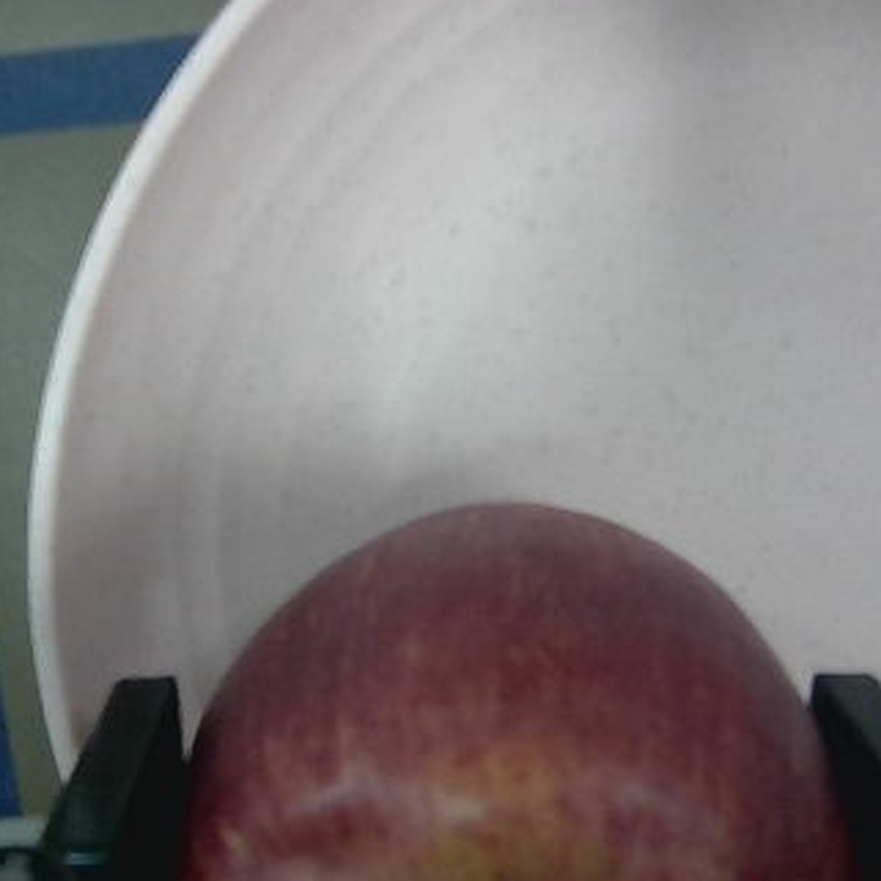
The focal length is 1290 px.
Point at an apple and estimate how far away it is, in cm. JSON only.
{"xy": [517, 824], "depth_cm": 11.1}
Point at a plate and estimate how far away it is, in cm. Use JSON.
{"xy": [728, 163], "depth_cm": 16.2}
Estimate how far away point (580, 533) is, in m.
0.140
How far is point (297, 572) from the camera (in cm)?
16.8
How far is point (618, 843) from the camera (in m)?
0.111
